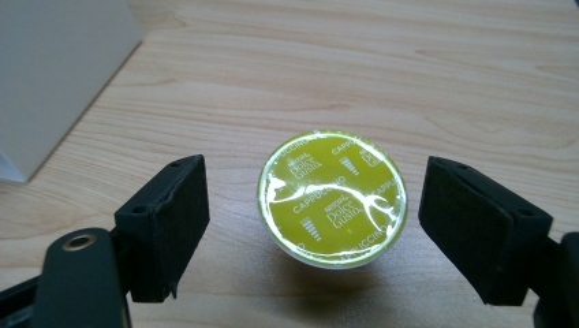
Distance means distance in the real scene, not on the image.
[INFO] Euclidean the spot at (x=44, y=74)–the spot at (x=133, y=92): 0.045 metres
[INFO] depth of the spot at (x=530, y=103): 0.177 metres
[INFO] which nearer the spot at (x=131, y=192) or the spot at (x=359, y=256): the spot at (x=359, y=256)
[INFO] the spot at (x=133, y=92) distance from lens: 0.188 metres
[INFO] camera depth of the spot at (x=292, y=238): 0.096 metres
[INFO] the spot at (x=535, y=30) distance from viewpoint: 0.216 metres
